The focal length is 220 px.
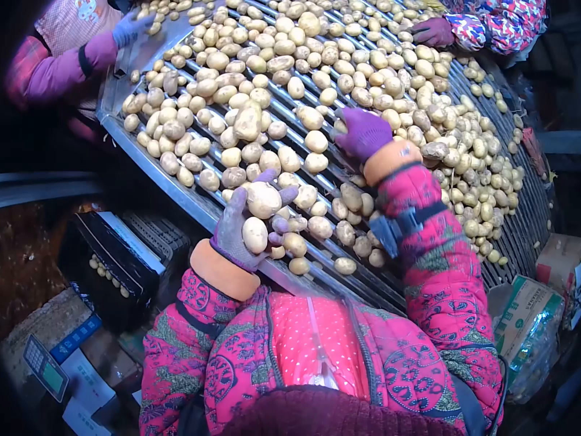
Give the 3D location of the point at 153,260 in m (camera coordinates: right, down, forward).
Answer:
(-0.573, 0.169, 0.790)

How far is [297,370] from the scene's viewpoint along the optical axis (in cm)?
17.7

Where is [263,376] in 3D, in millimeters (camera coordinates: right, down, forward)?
(-31, 157, 181)

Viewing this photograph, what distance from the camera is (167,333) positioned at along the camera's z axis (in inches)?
10.52

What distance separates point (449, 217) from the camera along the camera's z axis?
0.253 m

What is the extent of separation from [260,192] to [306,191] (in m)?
0.139

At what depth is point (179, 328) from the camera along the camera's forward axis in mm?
271

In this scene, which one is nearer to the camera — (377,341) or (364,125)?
(377,341)

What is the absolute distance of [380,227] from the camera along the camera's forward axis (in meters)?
0.327

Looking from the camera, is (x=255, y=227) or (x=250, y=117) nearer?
(x=255, y=227)

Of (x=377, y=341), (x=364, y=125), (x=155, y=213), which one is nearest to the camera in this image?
(x=377, y=341)

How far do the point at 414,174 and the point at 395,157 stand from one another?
0.037 m

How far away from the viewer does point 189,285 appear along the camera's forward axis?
0.961 ft

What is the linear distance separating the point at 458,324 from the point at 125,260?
89.5 centimetres

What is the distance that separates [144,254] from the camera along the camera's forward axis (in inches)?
29.82

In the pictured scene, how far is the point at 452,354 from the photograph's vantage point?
154 millimetres

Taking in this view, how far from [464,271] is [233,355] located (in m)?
0.297

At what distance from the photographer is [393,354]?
168 millimetres

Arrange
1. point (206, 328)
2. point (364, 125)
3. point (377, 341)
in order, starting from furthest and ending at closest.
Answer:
point (364, 125), point (206, 328), point (377, 341)

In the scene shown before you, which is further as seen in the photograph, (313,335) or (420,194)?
(420,194)

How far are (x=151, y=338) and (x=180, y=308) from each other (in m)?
0.076

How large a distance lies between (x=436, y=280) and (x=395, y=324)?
81mm

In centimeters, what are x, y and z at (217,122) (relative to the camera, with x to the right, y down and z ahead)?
(-14.7, -18.6, 39.3)
